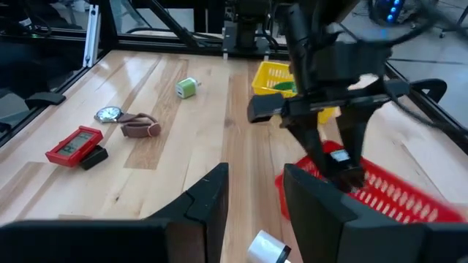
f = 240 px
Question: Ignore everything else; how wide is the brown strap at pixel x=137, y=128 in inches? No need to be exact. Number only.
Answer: 2

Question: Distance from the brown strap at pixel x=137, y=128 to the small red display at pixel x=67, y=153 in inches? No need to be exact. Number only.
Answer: 4

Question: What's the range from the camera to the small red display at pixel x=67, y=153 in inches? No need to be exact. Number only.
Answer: 12

